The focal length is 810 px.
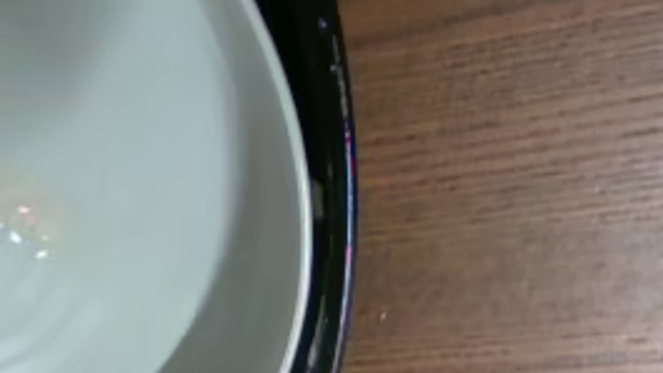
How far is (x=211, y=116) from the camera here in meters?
0.152

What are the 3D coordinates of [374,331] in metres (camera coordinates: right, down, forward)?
(0.008, 0.030, 0.174)

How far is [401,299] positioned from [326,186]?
0.033 meters

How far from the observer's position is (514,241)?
0.164m

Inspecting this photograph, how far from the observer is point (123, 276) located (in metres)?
0.167

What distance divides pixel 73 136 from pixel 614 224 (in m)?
0.104

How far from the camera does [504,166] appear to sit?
6.24 inches

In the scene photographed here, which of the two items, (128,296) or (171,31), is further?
(128,296)

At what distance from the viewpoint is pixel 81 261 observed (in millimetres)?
166

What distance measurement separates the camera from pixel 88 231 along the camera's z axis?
0.163 m

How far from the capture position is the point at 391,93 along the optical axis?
0.154 m

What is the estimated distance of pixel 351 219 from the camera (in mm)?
155

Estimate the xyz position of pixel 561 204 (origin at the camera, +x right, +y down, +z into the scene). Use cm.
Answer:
(4.2, 0.3, 16.1)

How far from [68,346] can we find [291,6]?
0.295 feet

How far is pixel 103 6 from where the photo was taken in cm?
14.5

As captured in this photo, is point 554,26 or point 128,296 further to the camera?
point 128,296

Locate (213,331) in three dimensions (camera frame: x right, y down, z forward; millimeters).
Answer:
(-24, 30, 167)

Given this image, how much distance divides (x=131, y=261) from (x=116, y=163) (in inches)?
0.85

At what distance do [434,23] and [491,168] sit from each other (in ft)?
0.098
